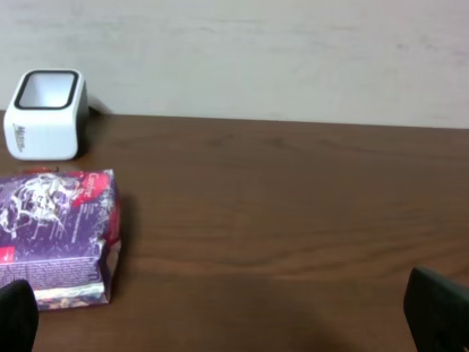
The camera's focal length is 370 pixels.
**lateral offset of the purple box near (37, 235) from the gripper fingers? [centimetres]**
12.9 cm to the left

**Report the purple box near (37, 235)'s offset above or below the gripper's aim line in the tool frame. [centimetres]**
8.2 cm down

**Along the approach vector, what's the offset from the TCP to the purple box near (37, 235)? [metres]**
0.153 m

